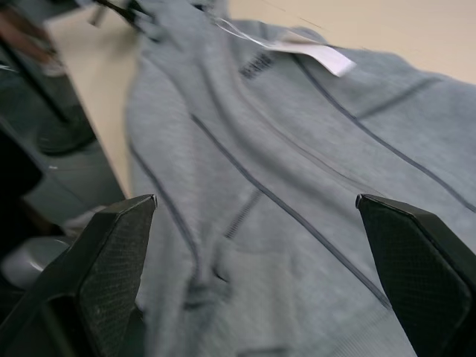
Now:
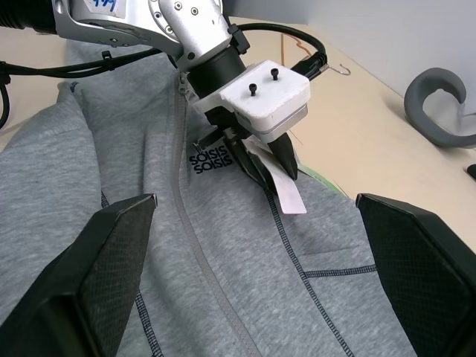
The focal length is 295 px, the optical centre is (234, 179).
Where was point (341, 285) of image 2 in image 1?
[387, 115]
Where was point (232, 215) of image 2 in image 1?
[285, 95]
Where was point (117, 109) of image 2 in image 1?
[175, 57]
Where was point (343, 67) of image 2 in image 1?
out of view
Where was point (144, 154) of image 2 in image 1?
[207, 79]
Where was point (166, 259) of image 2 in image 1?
[248, 134]
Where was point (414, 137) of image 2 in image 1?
out of view
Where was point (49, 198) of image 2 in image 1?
[162, 119]
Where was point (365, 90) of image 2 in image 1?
out of view
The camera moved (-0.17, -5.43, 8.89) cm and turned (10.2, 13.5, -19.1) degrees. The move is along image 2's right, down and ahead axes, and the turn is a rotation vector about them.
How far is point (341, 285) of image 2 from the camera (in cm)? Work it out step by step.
Same point in image 1: (387, 115)
Lens distortion: small
With the camera's turn undone = (387, 115) rotated by (-10.2, -13.5, 19.1) degrees = (310, 208)
Disparity in y = 208 - 285 = -77 px
Pixels from centre = 208 - 179 = 29 px
Depth = (focal length * move down - pixels from centre * move ahead) / disparity = (295 * (-5.43) - 29 * 8.89) / (-77) = (-1601.85 - 257.81) / (-77) = -1859.66 / (-77) = 24.2 cm
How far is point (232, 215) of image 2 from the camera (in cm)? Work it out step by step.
Same point in image 1: (285, 95)
Lens distortion: small
With the camera's turn undone = (285, 95) rotated by (-10.2, -13.5, 19.1) degrees = (231, 159)
Disparity in y = 159 - 215 = -56 px
Pixels from centre = 159 - 179 = -20 px
Depth = (focal length * move down - pixels from centre * move ahead) / disparity = (295 * (-5.43) - (-20) * 8.89) / (-56) = (-1601.85 - (-177.8)) / (-56) = -1424.05 / (-56) = 25.4 cm
